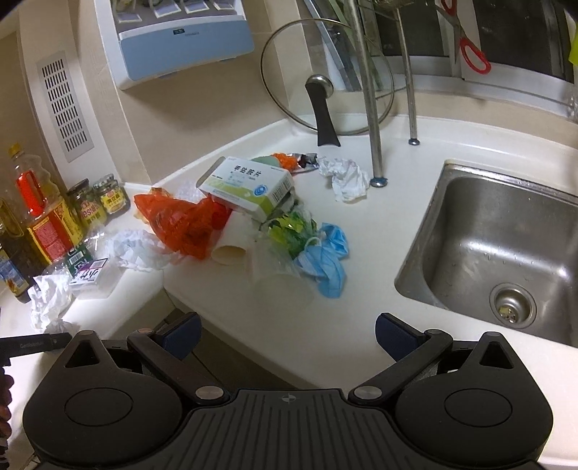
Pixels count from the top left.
1. Measure how much further back the surface at 454,177 is relative to the surface at 402,252.
A) 28 centimeters
B) 52 centimeters
C) 94 centimeters
D) 16 centimeters
D)
2. Which is further into the scene, the surface at 368,59 or the surface at 507,240?
A) the surface at 507,240
B) the surface at 368,59
A)
3. depth check: the surface at 137,380 vs the surface at 284,208, which is farther
A) the surface at 137,380
B) the surface at 284,208
B)
